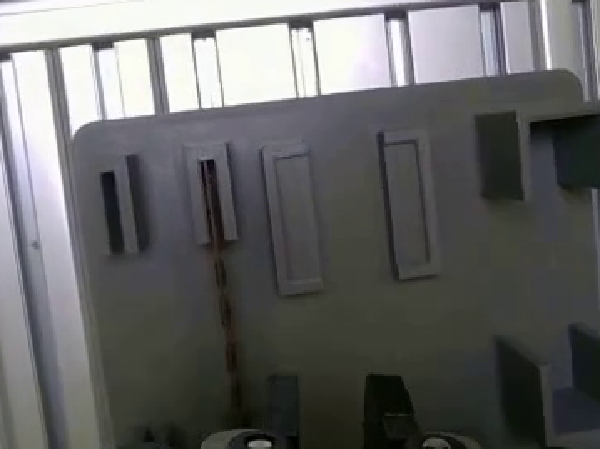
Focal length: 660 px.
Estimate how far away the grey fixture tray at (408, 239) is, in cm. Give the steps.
Physical span ≈ 20.7 cm
Edge pixels: (97, 338), (597, 281)
Apparent span = sqrt((597 - 97)^2 + (338 - 281)^2) = 503 px
Depth = focal length * physical span / apparent span = 660 * 20.7 / 503 = 27.2 cm
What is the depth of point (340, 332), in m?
0.267
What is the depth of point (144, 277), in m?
0.259
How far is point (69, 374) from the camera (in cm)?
26.7
